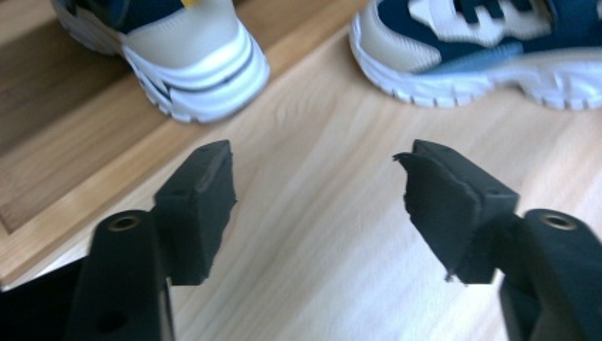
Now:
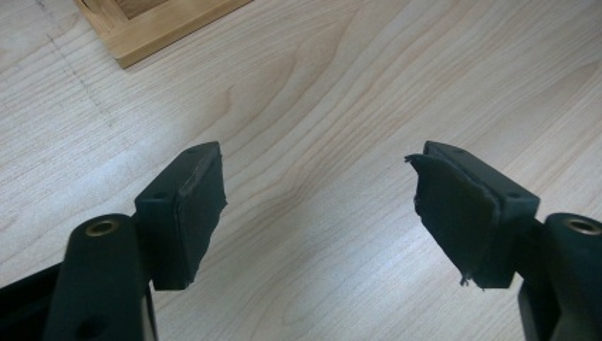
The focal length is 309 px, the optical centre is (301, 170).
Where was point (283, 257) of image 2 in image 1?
out of view
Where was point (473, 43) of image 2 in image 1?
[387, 179]
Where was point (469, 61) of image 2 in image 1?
[384, 202]
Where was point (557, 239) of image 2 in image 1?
on the gripper
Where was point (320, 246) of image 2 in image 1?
out of view
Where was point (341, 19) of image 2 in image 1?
[242, 180]
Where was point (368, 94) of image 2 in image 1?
[274, 265]
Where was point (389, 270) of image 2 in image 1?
out of view
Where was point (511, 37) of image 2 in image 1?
hidden
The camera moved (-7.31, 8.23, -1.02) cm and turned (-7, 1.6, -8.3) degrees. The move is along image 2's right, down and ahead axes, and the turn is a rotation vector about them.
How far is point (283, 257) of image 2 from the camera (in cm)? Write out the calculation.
Same point in image 1: out of view, so can't triangulate
Depth: about 17.3 cm
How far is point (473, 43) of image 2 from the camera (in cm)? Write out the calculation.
Same point in image 1: (387, 179)
Lens distortion: small
Corrected for the turn = (387, 179) rotated by (7, -1.6, 8.3) degrees = (378, 153)
Parallax in y = 153 - 43 = 110 px
Pixels from centre = 153 - 170 = -17 px
Depth = (focal length * move down - pixels from centre * move ahead) / parallax = (309 * 8.23 - (-17) * (-1.02)) / 110 = (2543.07 - 17.34) / 110 = 2525.73 / 110 = 23.0 cm
